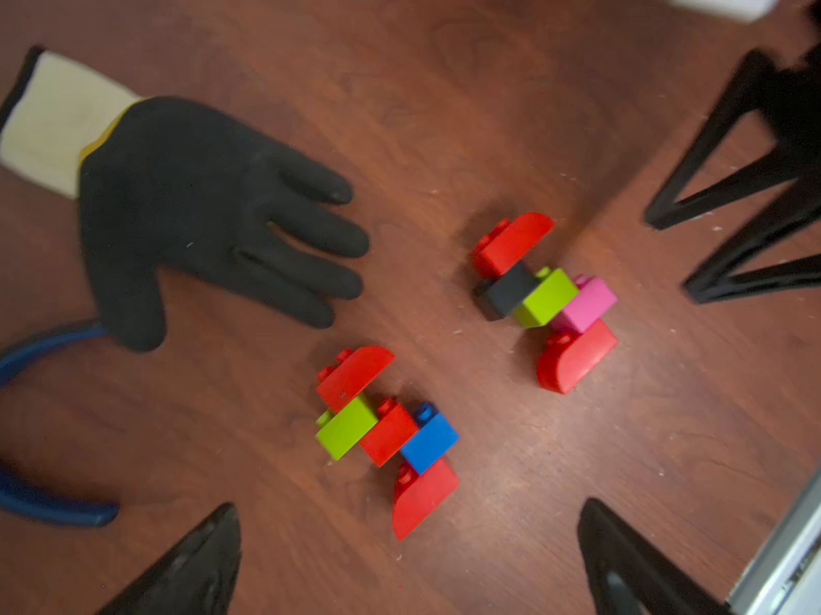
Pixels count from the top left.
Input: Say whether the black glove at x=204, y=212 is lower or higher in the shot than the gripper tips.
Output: higher
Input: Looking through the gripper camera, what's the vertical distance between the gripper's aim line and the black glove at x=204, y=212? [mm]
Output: up by 45 mm
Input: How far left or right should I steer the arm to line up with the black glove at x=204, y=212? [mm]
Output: left by 127 mm
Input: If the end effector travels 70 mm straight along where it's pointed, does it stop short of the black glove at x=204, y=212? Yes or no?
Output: yes
